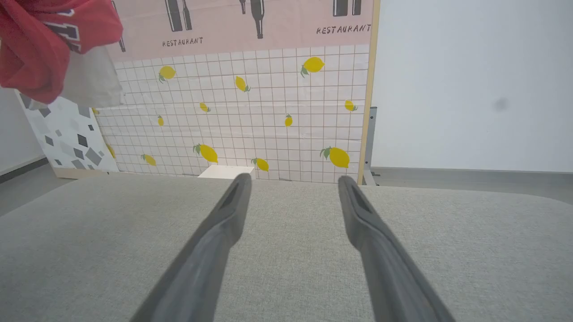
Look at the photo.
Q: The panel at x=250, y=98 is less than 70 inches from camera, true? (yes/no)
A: yes
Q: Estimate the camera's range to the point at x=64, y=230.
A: 12.7 inches
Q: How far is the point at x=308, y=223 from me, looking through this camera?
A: 12.3 inches
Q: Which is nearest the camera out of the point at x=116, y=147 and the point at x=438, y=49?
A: the point at x=438, y=49
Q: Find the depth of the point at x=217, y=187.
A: 17.0 inches
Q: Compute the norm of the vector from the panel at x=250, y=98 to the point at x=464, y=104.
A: 34.6 inches
